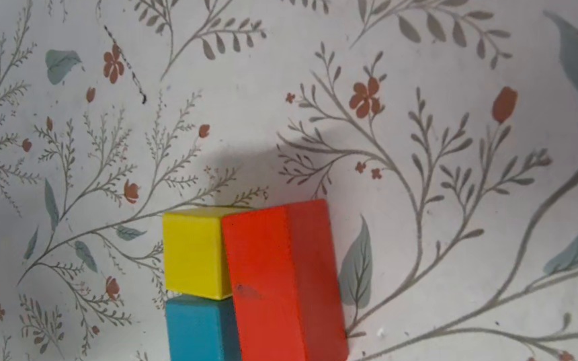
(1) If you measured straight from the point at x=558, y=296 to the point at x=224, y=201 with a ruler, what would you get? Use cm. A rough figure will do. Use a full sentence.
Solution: In the real scene, the point at x=558, y=296 and the point at x=224, y=201 are separated by 14 centimetres, point to point.
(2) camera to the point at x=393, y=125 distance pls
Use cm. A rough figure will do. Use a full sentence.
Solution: The point at x=393, y=125 sits 16 centimetres from the camera.
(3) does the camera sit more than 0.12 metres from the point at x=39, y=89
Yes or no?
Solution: Yes
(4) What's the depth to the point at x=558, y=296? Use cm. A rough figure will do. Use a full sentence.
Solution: The point at x=558, y=296 lies at roughly 13 centimetres from the camera.
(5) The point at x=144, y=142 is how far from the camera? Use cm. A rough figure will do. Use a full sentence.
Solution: Looking through the camera, the point at x=144, y=142 is about 23 centimetres away.
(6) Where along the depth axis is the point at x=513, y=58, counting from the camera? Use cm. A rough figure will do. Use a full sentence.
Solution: Relative to the camera, the point at x=513, y=58 sits at a depth of 14 centimetres.
